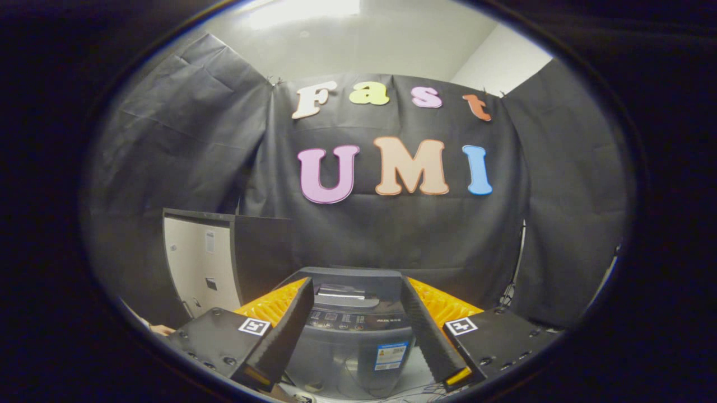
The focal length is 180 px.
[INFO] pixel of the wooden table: wooden table not found
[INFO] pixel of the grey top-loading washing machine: <358, 341>
